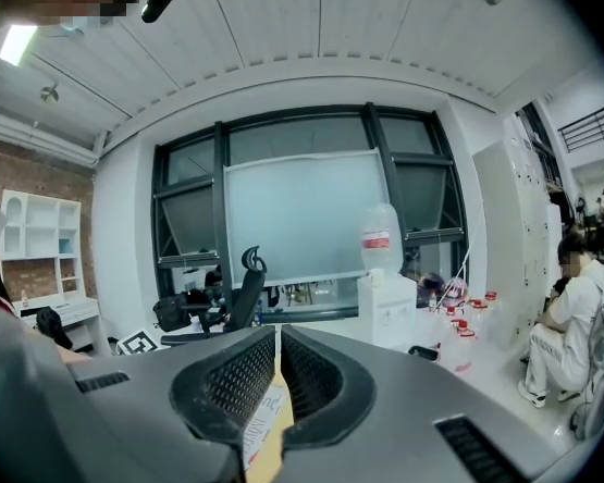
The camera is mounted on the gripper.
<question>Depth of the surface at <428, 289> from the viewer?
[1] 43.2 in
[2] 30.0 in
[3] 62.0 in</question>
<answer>[3]</answer>
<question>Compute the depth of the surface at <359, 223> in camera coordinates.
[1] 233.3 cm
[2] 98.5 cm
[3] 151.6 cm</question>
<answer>[3]</answer>
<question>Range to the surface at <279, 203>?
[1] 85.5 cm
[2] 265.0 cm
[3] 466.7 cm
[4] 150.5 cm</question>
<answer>[4]</answer>
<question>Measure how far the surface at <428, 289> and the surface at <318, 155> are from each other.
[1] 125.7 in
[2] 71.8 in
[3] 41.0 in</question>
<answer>[2]</answer>
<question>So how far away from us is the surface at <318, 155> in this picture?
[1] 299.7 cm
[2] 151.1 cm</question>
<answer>[2]</answer>
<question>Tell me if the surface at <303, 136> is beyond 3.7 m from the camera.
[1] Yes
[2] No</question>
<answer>[2]</answer>
